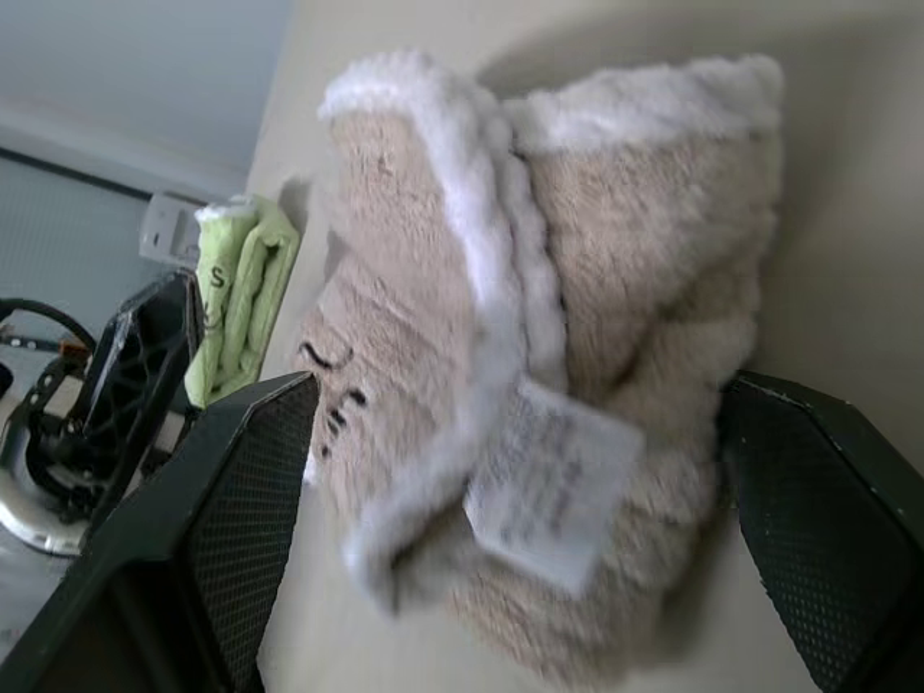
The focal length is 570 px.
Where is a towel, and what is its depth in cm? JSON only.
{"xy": [578, 319], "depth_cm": 8.7}
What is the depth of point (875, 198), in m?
0.076
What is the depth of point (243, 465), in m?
0.069
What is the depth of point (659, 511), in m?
0.084
